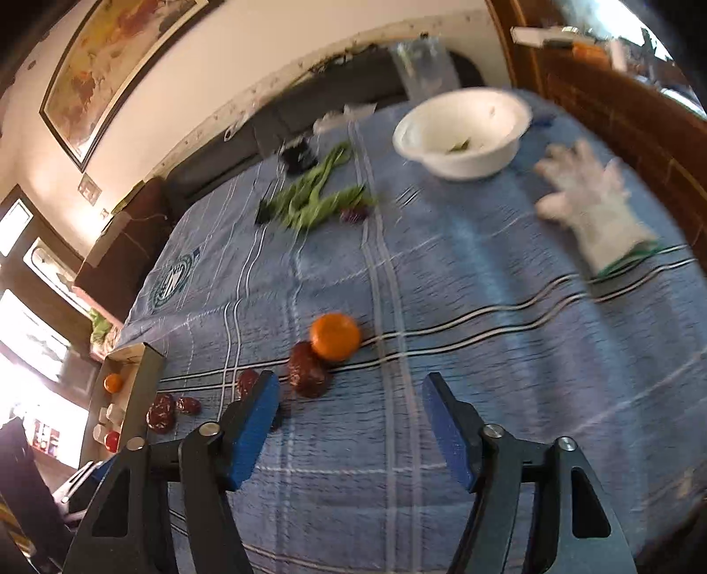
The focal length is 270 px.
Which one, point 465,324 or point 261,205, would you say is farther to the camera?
point 261,205

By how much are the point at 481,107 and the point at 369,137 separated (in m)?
0.214

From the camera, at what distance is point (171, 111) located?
3.565 feet

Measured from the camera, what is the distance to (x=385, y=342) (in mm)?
181

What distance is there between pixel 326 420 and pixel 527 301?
154 millimetres

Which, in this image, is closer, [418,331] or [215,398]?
[418,331]

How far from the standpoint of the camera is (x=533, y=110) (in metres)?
0.251

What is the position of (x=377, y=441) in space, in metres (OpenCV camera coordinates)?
(0.017, 0.082, 0.149)

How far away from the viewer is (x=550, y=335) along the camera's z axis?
130 millimetres

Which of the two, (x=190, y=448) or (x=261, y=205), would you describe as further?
(x=261, y=205)

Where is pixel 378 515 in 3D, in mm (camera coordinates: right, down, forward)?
(17, 120, 120)

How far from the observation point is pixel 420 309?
18.3cm

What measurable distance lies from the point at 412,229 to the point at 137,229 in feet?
5.875

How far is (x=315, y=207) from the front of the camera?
0.293 metres

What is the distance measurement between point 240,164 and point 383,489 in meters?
1.479

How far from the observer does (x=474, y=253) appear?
7.20 inches

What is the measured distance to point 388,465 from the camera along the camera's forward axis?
0.450ft
